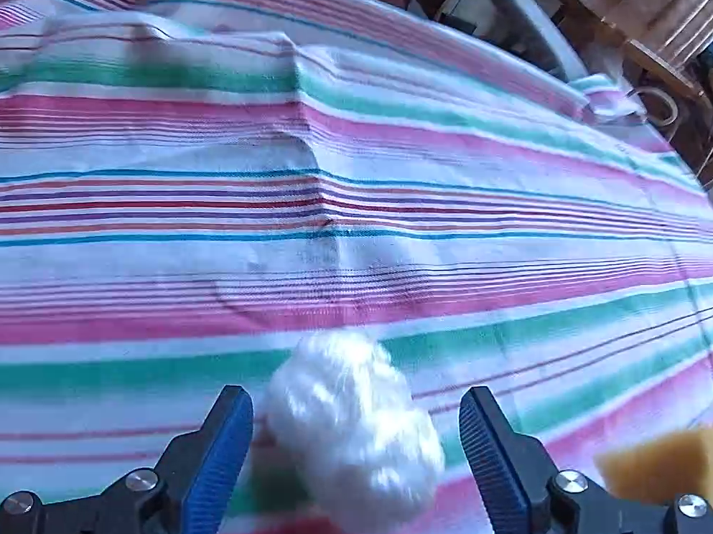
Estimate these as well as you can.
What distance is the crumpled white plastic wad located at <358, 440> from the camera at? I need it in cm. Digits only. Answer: 12.0
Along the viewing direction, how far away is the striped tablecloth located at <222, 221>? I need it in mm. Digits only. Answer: 168
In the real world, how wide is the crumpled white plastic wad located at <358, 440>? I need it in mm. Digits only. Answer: 41
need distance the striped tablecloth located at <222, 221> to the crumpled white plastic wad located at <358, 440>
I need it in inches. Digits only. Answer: 3.9
